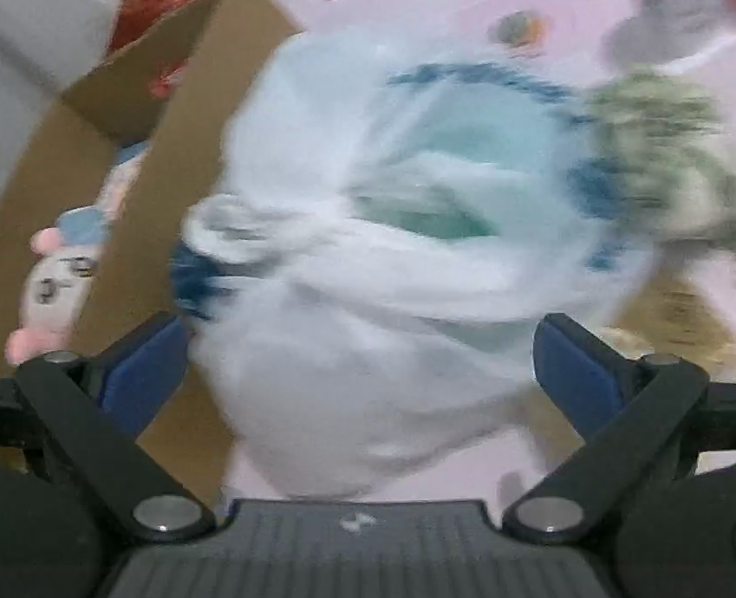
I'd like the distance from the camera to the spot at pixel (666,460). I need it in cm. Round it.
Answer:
8
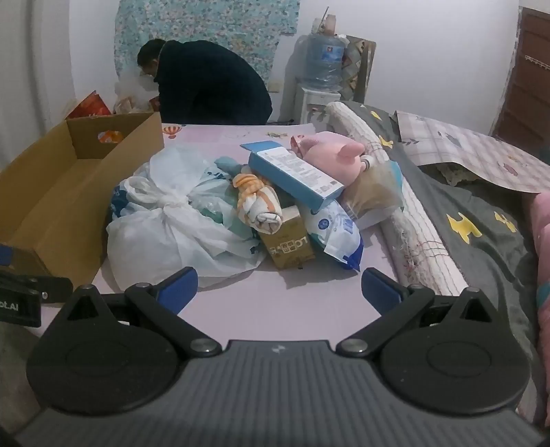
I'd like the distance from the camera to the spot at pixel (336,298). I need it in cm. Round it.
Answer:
33
